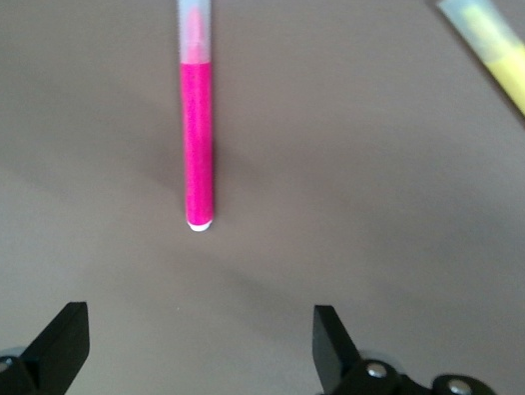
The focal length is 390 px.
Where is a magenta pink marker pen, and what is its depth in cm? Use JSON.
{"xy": [195, 112], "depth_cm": 20.1}
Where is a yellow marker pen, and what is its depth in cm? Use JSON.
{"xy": [506, 41], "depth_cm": 16.8}
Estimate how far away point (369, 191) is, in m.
0.210
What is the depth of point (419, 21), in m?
0.174
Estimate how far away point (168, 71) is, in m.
0.205
